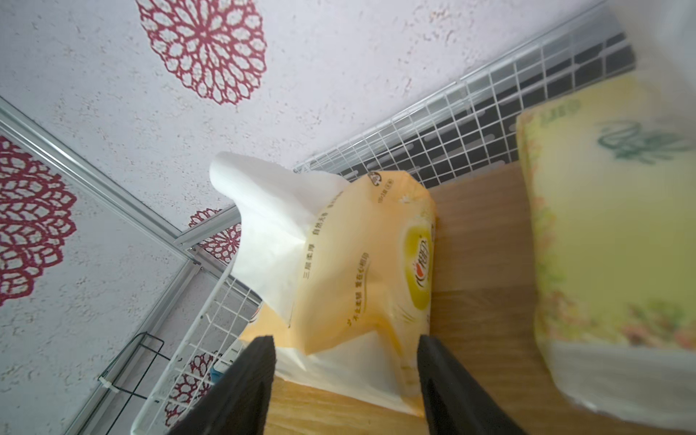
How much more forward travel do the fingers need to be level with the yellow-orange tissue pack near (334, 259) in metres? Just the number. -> 0.036
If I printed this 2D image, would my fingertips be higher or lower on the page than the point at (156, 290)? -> lower
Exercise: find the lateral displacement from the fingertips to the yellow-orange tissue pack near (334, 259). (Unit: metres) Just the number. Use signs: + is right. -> -0.006
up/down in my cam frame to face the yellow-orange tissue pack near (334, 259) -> up
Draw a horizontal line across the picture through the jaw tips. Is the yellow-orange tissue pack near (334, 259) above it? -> yes
